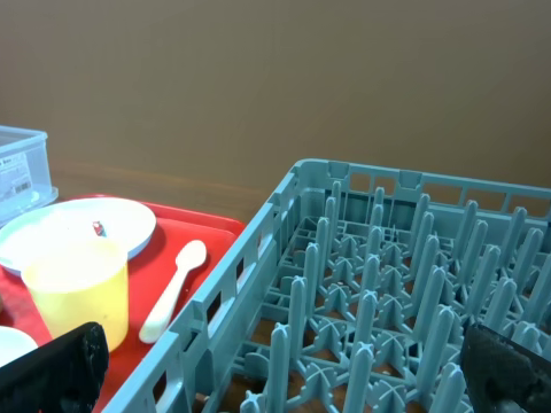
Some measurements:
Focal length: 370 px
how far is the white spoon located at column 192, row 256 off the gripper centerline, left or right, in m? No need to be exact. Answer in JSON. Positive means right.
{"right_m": -0.11}

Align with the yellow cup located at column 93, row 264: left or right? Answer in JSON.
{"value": "left"}

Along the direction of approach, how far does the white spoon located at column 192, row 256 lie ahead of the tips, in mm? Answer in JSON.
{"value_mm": 303}

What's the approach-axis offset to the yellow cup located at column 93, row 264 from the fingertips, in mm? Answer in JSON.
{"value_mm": 192}

